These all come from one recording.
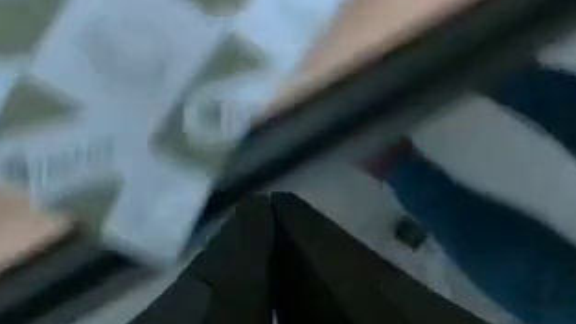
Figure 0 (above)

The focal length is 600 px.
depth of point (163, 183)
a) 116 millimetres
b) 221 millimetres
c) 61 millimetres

a

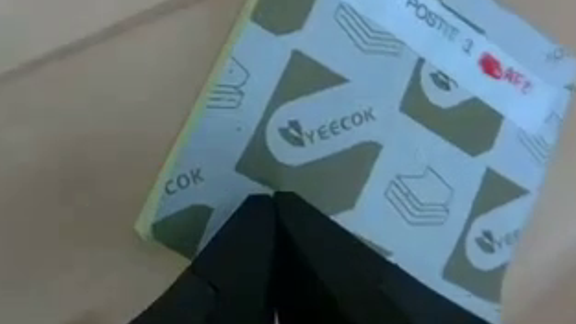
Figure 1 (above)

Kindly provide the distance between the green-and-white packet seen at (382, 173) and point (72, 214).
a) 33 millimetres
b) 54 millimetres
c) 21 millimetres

b

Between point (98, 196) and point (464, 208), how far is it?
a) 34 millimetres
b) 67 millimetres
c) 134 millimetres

b

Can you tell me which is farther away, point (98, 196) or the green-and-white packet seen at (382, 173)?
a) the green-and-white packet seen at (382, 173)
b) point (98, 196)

a

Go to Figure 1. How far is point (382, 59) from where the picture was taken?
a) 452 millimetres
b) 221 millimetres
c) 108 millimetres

c

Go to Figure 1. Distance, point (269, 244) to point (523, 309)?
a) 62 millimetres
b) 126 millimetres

a

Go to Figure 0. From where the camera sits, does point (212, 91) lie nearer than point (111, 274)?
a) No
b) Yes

b

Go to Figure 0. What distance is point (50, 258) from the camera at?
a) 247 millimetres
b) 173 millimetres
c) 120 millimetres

c

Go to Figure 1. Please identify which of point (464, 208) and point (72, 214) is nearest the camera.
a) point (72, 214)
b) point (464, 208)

a

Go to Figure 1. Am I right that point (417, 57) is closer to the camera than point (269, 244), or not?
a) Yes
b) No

b

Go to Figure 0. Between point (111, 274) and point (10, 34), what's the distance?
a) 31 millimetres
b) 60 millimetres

b

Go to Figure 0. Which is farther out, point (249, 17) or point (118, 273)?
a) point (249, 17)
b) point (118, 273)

b

